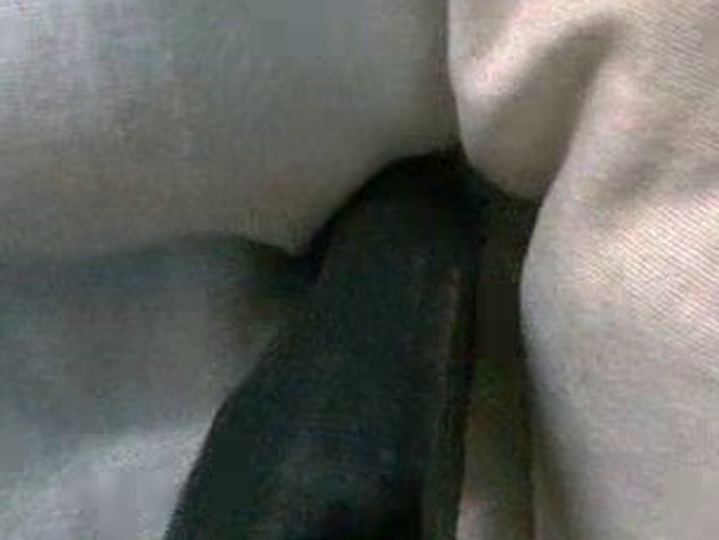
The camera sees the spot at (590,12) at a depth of 6 centimetres.
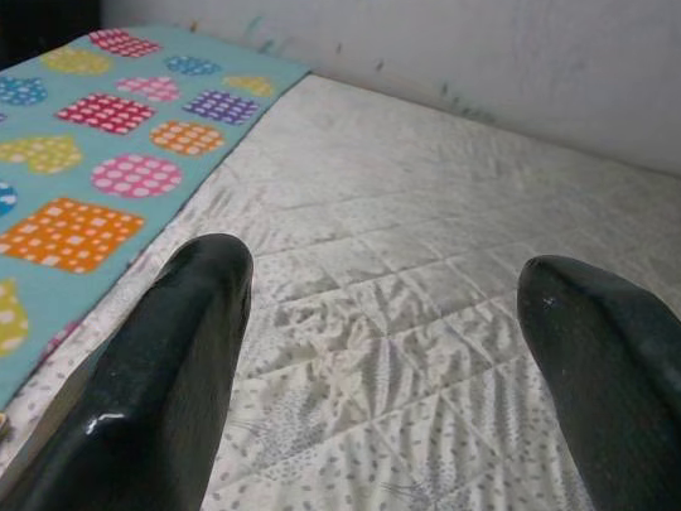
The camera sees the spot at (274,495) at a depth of 43 centimetres.
